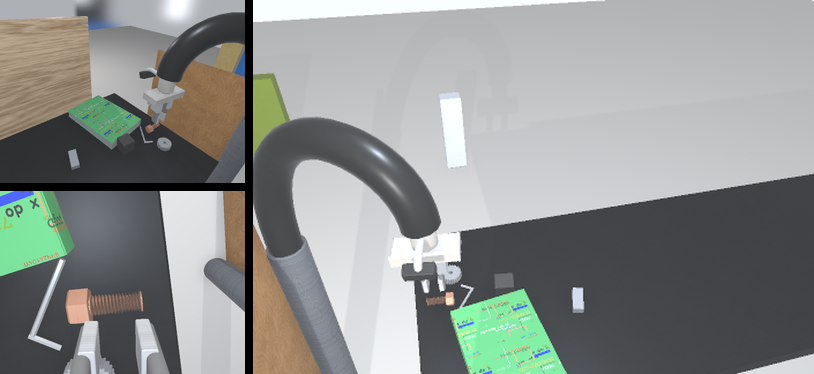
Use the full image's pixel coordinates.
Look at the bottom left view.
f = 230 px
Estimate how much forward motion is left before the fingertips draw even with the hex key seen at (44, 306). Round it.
4 centimetres.
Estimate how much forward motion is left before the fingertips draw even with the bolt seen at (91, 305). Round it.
3 centimetres.
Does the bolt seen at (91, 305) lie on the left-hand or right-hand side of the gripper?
Left.
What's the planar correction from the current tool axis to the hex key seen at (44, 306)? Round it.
Left 6 centimetres, up 0 centimetres.
